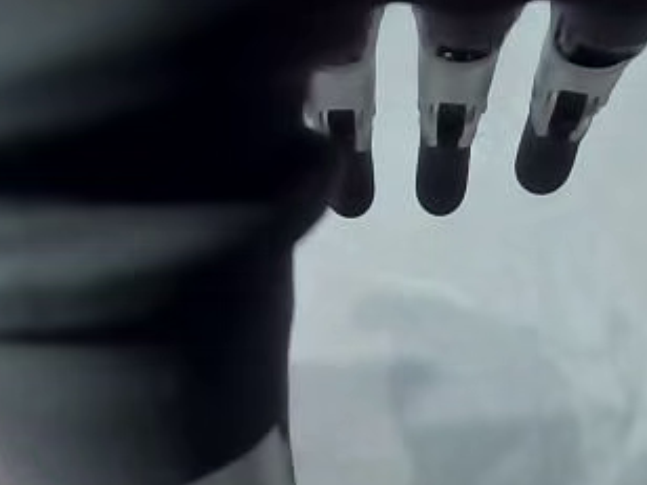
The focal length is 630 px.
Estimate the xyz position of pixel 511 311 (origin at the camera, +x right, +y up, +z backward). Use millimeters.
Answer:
(102, -37, -336)

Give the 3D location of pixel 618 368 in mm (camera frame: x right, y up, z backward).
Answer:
(191, -80, -386)

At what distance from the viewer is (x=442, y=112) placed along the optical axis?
0.538 feet

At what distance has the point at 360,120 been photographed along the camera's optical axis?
0.145 metres

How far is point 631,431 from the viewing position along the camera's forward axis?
38.2 cm

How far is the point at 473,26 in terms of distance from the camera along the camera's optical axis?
0.371ft

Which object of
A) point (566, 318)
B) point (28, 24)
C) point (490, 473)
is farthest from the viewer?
point (566, 318)

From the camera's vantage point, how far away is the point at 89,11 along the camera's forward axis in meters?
0.046

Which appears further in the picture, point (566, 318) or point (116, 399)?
point (566, 318)

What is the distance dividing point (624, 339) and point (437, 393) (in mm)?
179

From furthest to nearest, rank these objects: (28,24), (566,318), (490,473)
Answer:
(566,318) > (490,473) > (28,24)

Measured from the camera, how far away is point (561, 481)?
0.334 m

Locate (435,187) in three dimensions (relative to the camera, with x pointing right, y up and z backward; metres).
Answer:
(0.034, 0.016, -0.193)

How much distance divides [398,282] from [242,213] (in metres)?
0.241

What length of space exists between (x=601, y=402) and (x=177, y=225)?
38.0 cm

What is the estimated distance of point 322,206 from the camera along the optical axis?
0.213ft

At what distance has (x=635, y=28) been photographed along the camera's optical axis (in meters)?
0.104

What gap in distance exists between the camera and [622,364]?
39.0 centimetres

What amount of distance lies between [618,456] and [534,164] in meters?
0.292

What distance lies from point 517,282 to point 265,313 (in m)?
0.303

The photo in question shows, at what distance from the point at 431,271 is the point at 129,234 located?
0.264 meters

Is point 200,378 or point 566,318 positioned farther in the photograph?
point 566,318

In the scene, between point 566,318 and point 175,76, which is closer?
point 175,76
